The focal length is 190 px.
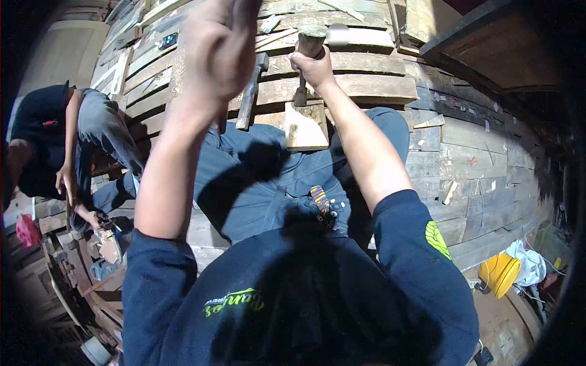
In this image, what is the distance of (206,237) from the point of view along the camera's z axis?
2.182ft

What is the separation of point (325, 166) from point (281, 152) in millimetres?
130

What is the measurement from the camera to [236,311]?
15.6 cm

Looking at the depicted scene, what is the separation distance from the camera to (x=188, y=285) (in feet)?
0.626

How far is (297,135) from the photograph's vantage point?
46.1cm

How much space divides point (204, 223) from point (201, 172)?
33.8 centimetres

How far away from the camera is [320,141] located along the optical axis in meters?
0.449

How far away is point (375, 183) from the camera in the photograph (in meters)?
0.271

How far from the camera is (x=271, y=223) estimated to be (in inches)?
17.27

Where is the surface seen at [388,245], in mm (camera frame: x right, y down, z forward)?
(131, 79, 220)

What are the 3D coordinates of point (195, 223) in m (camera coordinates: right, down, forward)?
(-0.380, 0.145, 0.674)

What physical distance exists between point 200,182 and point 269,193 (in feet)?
0.553

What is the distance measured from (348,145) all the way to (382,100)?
1.107ft

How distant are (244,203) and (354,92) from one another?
0.436 m

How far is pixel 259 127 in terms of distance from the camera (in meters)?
0.518

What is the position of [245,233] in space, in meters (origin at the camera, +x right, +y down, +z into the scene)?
(-0.111, 0.115, 0.445)

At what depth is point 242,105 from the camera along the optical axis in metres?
0.462
